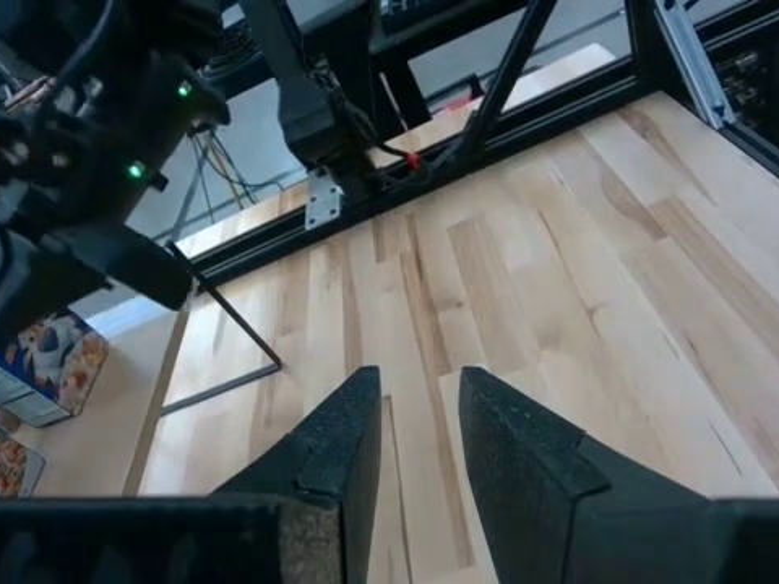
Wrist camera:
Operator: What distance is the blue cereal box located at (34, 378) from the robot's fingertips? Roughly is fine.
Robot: 14 inches.
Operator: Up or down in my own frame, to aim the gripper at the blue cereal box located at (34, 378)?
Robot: Down.
